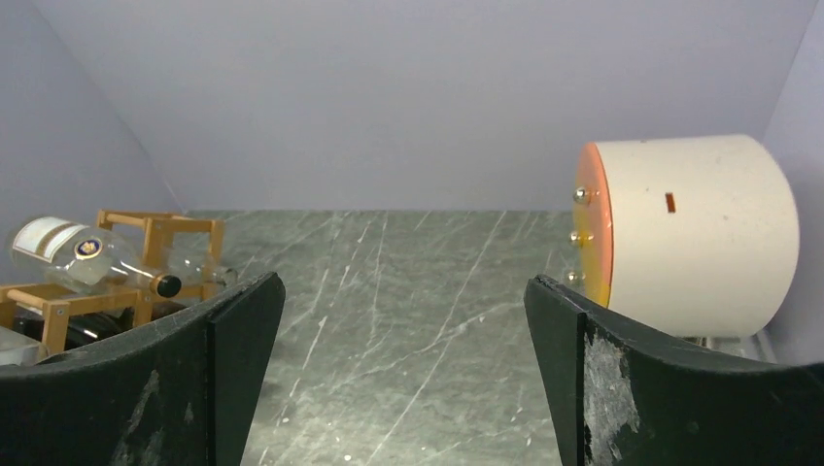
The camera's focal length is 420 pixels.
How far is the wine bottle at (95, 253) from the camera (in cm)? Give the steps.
Real size ≈ 8.6 cm
Endpoints: (86, 293), (102, 229)
Size in the image = √((102 - 86)² + (293 - 229)²) = 66 px
Depth = focal length × real size / size in the image = 420 × 8.6 / 66 = 54.7 cm
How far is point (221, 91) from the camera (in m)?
0.794
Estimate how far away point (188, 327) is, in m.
0.092
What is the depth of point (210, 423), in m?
0.099
